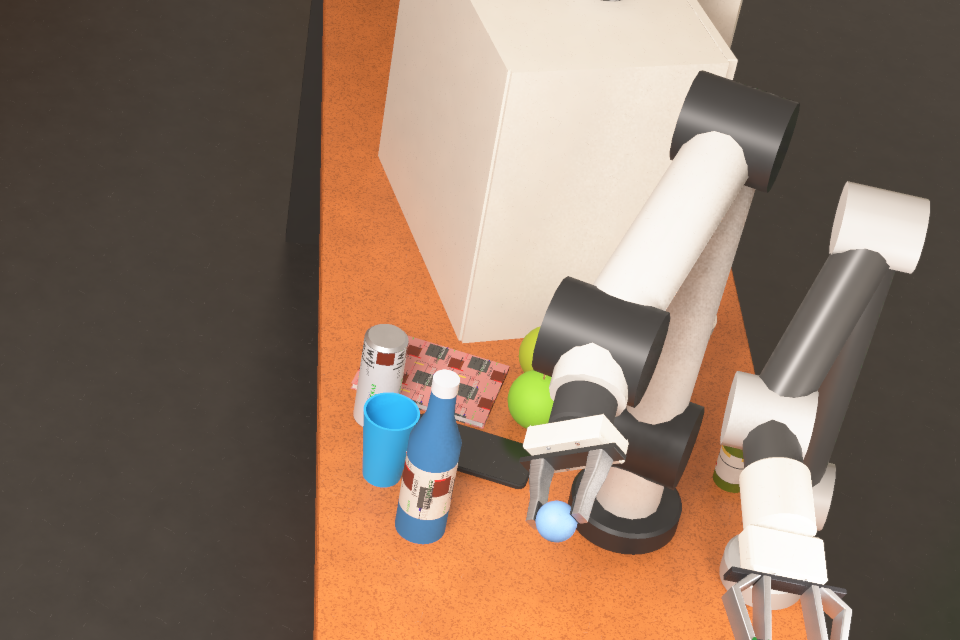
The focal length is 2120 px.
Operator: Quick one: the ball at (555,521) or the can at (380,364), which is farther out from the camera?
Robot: the can
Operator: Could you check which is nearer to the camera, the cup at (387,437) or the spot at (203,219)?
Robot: the cup at (387,437)
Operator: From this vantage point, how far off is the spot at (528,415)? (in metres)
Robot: 2.60 meters
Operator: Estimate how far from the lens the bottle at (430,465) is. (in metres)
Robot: 2.38 meters
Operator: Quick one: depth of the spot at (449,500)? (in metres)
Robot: 2.44 meters
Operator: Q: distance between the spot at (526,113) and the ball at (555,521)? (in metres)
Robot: 0.68 meters
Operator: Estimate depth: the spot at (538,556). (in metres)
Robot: 2.48 meters
